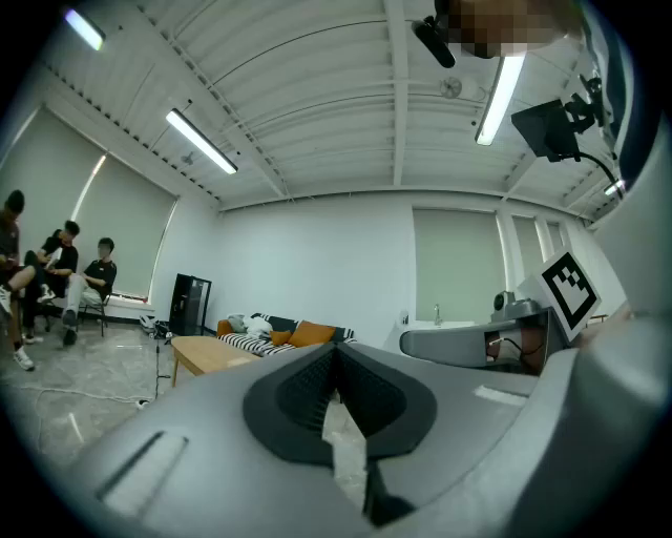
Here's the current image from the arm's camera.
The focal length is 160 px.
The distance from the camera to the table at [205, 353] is 90 centimetres.
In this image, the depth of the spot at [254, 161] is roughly 182 centimetres.
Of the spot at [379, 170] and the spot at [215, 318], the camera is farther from the spot at [215, 318].
